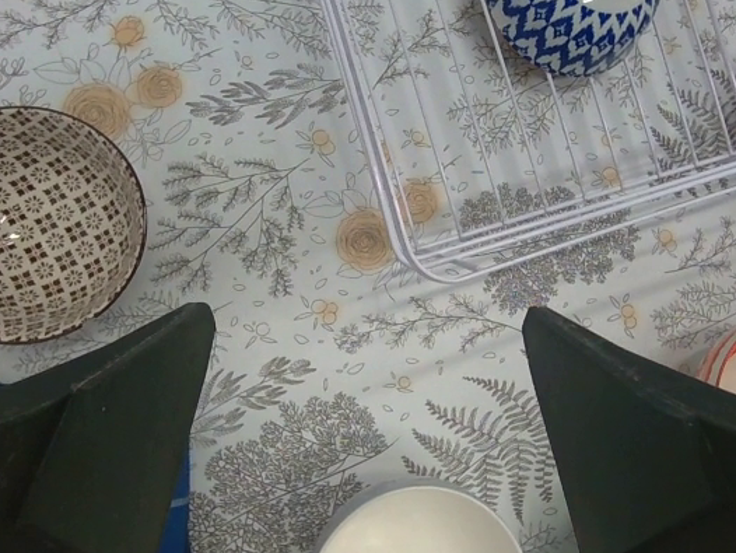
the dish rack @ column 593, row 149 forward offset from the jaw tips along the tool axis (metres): 0.219
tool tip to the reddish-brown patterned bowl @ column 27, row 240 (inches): 10.0
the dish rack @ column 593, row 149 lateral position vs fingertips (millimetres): 155 to the right
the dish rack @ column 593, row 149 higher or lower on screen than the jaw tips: higher
